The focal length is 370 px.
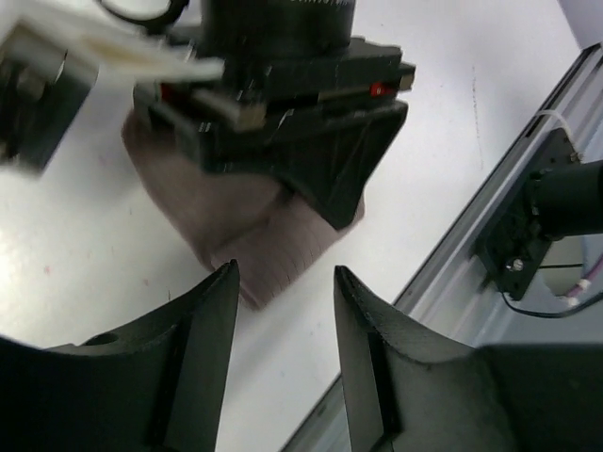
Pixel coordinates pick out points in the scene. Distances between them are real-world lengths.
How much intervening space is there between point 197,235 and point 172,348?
12.7 cm

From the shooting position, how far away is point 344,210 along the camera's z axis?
0.192m

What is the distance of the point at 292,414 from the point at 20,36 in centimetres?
21.4

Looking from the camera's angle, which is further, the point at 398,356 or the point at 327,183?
the point at 327,183

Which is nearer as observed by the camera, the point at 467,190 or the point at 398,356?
the point at 398,356

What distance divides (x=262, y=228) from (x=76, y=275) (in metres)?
0.095

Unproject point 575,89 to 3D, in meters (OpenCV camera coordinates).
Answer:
(0.329, -0.166, 0.436)

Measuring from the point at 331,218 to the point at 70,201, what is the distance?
0.127 meters

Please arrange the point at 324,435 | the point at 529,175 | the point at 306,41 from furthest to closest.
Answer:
1. the point at 529,175
2. the point at 324,435
3. the point at 306,41

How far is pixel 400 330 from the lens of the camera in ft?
0.270

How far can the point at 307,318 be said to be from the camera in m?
0.230

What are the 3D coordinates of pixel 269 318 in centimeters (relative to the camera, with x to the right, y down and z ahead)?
(-1.8, 5.3, 21.8)

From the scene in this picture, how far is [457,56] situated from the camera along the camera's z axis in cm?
33.5

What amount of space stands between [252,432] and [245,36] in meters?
0.197

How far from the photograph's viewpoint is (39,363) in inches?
1.63

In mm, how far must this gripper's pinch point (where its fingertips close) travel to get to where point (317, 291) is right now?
91

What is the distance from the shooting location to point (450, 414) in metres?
0.043

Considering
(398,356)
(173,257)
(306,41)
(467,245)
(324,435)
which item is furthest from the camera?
(467,245)

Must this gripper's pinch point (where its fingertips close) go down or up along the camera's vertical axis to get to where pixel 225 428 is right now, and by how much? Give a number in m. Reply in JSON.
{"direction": "down", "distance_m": 0.091}

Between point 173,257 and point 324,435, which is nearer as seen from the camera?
point 173,257

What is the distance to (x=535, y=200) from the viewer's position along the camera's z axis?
1.090ft

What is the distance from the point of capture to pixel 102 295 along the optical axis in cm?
17.7

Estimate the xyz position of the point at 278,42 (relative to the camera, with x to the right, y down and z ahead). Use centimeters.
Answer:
(-0.7, -6.1, 12.0)

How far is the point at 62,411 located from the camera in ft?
0.152

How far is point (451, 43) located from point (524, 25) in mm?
137

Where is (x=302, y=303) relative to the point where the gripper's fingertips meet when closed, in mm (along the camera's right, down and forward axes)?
(8, 29, 80)

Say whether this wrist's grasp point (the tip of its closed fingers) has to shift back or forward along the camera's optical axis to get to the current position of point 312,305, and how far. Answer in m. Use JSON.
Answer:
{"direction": "forward", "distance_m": 0.083}
